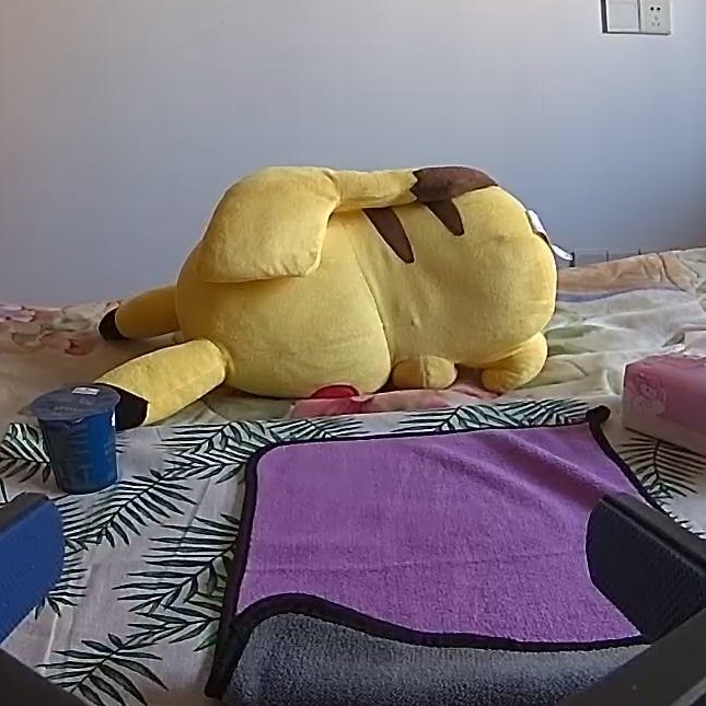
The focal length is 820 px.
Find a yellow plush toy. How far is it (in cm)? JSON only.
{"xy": [357, 288], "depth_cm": 77.8}
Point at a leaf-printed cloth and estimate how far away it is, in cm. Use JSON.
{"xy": [149, 518], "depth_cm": 54.5}
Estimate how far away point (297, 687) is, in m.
0.345
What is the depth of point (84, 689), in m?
0.365
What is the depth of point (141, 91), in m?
1.720
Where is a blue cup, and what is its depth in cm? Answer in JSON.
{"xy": [78, 436], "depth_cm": 56.2}
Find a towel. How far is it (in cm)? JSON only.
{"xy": [433, 529], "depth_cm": 50.8}
